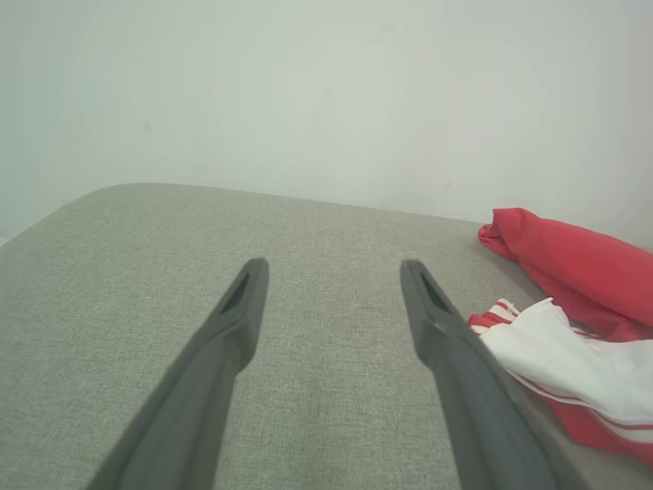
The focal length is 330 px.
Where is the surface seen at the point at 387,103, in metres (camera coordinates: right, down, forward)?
(0.111, -0.257, 0.607)

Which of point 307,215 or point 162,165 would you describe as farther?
point 162,165

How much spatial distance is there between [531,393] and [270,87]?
58.6 centimetres

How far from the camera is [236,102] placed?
0.602 m

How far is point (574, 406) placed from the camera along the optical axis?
0.680 ft

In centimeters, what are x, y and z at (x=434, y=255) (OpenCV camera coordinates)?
(12.3, 1.2, 37.3)

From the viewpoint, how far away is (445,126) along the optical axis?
62.7 cm

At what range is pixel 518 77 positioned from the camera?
58.9 centimetres

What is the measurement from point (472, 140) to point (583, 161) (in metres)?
0.242

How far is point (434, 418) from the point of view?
0.677 ft

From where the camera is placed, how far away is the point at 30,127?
0.615 metres

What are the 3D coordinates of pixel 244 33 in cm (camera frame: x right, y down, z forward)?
(-13.7, -35.4, 55.4)

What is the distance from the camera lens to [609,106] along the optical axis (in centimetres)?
61.2

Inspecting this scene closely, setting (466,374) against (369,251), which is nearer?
(466,374)

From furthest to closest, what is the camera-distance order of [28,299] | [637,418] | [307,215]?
[307,215]
[28,299]
[637,418]

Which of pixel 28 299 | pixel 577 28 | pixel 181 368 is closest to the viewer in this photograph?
pixel 181 368

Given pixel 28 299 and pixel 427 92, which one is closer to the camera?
pixel 28 299

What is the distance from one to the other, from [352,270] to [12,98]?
2.414ft

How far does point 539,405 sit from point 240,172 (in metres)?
0.602

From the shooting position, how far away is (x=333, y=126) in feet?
2.049

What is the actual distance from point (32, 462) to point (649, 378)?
0.364 m

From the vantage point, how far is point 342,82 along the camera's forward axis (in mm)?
591

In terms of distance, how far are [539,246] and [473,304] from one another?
3.50 inches
